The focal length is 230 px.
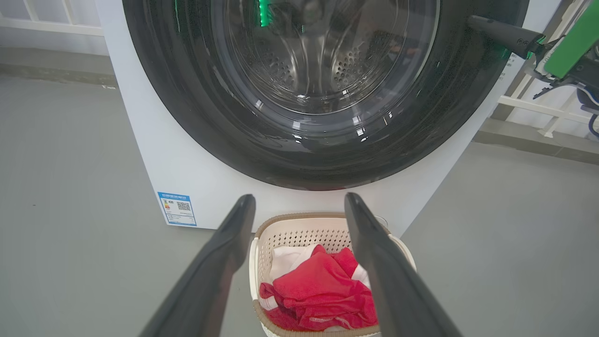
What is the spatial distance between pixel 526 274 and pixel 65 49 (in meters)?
1.996

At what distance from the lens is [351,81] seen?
0.359m

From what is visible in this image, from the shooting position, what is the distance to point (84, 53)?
103.4 centimetres

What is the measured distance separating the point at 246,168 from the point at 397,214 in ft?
1.150

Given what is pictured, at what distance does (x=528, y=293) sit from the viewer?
0.548 m

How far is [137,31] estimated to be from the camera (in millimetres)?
263

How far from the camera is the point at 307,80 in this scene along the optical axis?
362mm

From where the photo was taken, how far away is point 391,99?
355 millimetres

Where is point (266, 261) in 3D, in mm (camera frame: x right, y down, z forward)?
(-69, 199, 465)

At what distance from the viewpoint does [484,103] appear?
35.0 cm

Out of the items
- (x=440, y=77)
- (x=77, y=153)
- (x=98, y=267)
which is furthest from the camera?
(x=77, y=153)

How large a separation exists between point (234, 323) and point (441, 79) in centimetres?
53.1

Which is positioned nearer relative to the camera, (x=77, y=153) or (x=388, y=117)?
(x=388, y=117)

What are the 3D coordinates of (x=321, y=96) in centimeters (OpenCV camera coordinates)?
(3.6, -11.2, 37.7)

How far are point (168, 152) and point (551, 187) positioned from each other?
1.432 m

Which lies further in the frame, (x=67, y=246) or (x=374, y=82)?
(x=67, y=246)

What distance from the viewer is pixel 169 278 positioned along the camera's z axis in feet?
1.548
